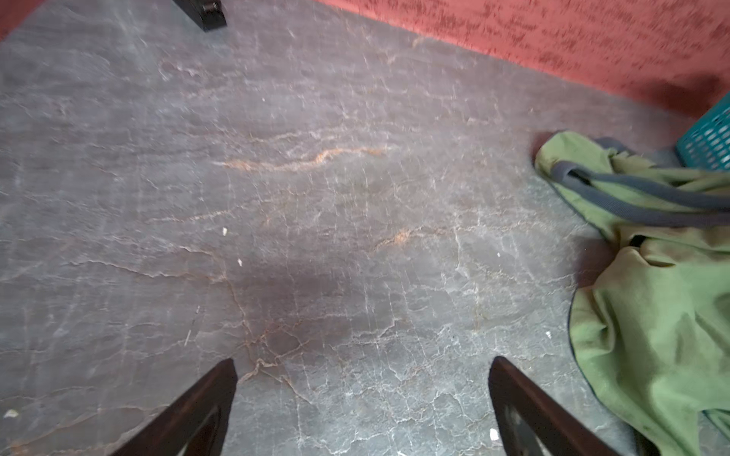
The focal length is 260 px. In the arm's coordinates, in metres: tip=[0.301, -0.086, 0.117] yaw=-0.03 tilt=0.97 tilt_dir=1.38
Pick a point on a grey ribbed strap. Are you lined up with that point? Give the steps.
Grey ribbed strap: at (574, 176)
Where the gripper would land if lowered vertically: (325, 373)
Gap right in the picture ≈ 0.302 m
Gap up in the picture ≈ 0.206 m
Picture right, in the arm's axes = (cos(yaw), sin(yaw)) = (cos(-0.03), sin(-0.03)) = (1.000, -0.030)
Picture up, in the arm's axes = (-sin(yaw), cos(yaw)) = (0.030, 1.000)
Move = gap right * picture right + gap up * picture up = 0.302 * (1.000, -0.030) + 0.206 * (0.030, 1.000) = (0.308, 0.197) m
Target = tip + move = (0.301, -0.086) + (0.308, 0.197) = (0.609, 0.111) m
Distance to move = sqrt(0.308^2 + 0.197^2) = 0.366 m
Lined up (within 0.02 m)? 0.366 >= 0.02, so no
